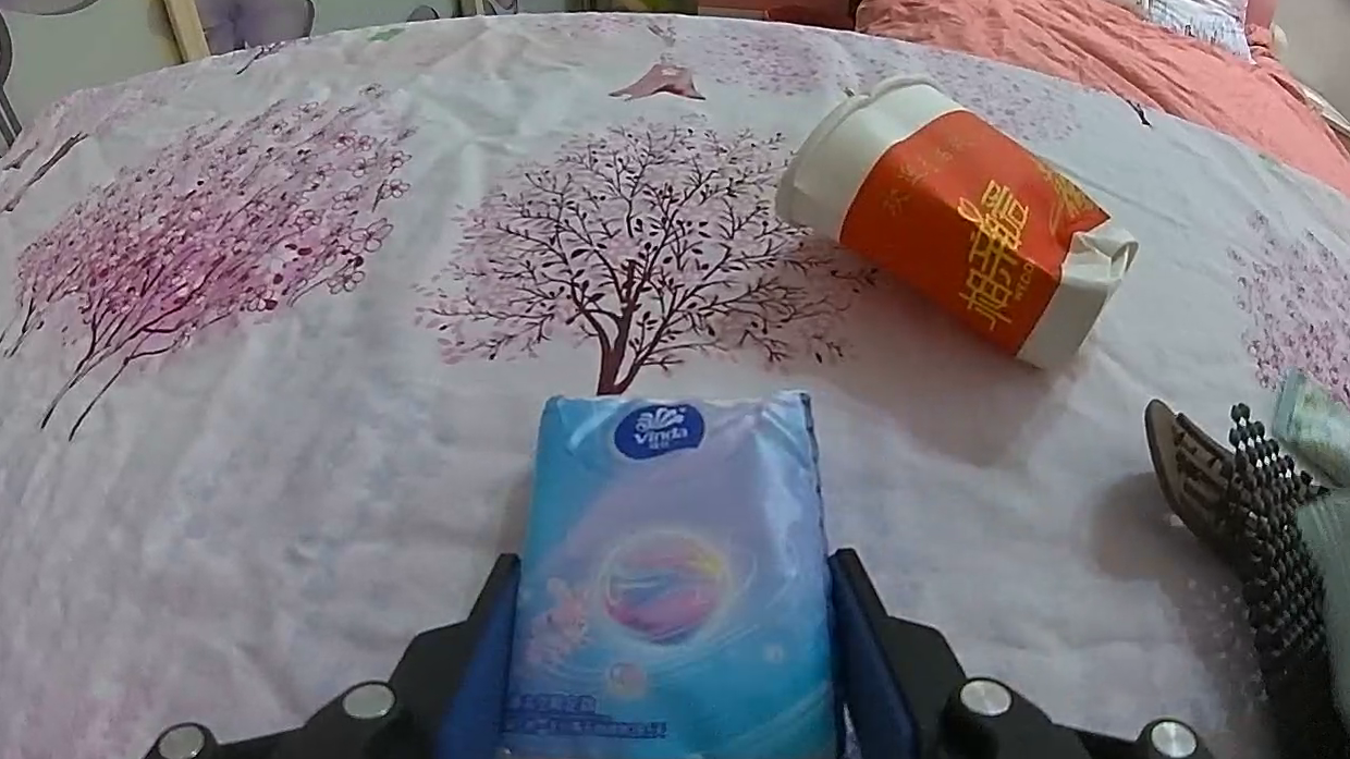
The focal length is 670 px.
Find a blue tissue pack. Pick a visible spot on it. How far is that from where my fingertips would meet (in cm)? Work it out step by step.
Where the fingertips would meet: pixel (681, 589), depth ≈ 13.1 cm
Blue tissue pack: pixel (671, 645), depth ≈ 9.7 cm
Ahead = object depth - fingertip depth = 9.7 - 13.1 = -3.4 cm
Right of the fingertips ≈ -0.2 cm
Down from the fingertips ≈ 0.0 cm
Straight-line distance = sqrt(ahead^2 + right^2 + down^2) = sqrt((-3.4)^2 + (-0.2)^2 + 0.0^2) = 3.4 cm
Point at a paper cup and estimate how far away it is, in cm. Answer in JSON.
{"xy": [906, 178], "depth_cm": 14.7}
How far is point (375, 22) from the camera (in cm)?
99.4
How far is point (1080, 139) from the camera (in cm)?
25.1
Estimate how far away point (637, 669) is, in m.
0.10
